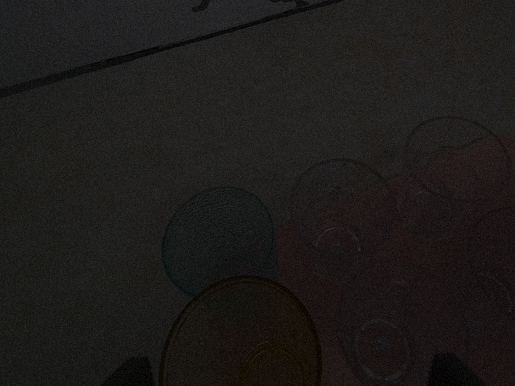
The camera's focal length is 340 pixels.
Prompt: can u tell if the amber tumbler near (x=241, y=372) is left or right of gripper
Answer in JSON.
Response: {"value": "left"}

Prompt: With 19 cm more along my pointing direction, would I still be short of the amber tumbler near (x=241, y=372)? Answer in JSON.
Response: {"value": false}

